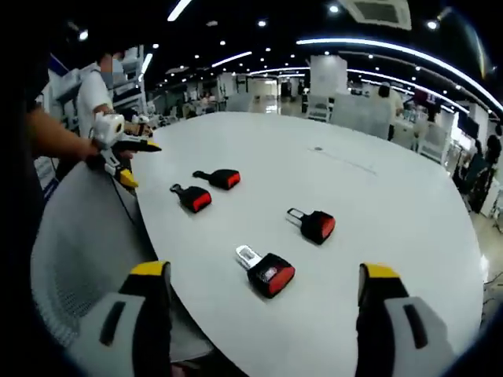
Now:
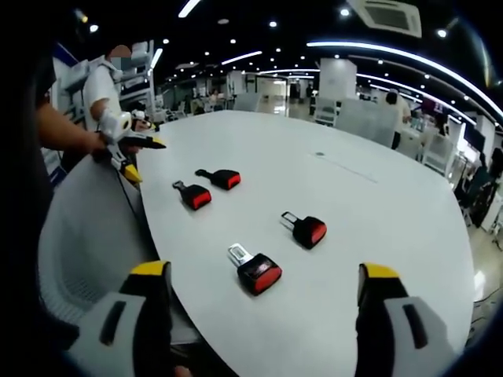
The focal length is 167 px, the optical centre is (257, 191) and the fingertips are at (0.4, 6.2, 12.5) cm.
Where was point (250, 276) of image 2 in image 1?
[262, 279]
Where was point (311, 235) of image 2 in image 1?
[321, 230]
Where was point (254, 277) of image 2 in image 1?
[267, 279]
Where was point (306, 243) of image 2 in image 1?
[315, 239]
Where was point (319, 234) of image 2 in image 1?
[329, 228]
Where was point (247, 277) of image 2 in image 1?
[259, 280]
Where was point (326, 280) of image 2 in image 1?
[339, 274]
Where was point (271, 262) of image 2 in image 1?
[283, 262]
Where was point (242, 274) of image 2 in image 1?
[253, 277]
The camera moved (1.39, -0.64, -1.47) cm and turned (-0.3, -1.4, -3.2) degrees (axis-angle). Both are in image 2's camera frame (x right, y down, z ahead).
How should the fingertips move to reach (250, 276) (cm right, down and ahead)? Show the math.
In image 1: (262, 279)
Lens distortion: too large to triangulate
Depth by eye ≈ 19.8 cm
Right of the camera ≈ -0.9 cm
Down from the camera ≈ 11.2 cm
From the fingertips = (right, down, depth) - fingertips = (-0.9, 11.2, 19.8) - (0.4, 6.2, 12.5) = (-1.3, 5.0, 7.3) cm
If I closed now, would that point be between the fingertips? no
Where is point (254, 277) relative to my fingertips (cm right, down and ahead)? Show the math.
In image 1: (267, 279)
Lens distortion: small
Without the rotation = (267, 279) rotated by (0.3, 1.4, 3.2) degrees = (266, 279)
Parallax in x = 266 - 254 = 12 px
Pixels from centre = 266 - 257 = 9 px
Depth = (focal length × move right - pixels from centre × move ahead) / parallax = (167 × 1.39 - 9 × (-1.47)) / 12 = (232.13 - (-13.23)) / 12 = 245.36 / 12 = 20.4 cm
Right of the camera ≈ -0.3 cm
Down from the camera ≈ 11.6 cm
From the fingertips = (right, down, depth) - fingertips = (-0.3, 11.6, 20.4) - (0.4, 6.2, 12.5) = (-0.7, 5.4, 7.9) cm
If I closed now, would that point be between the fingertips? no
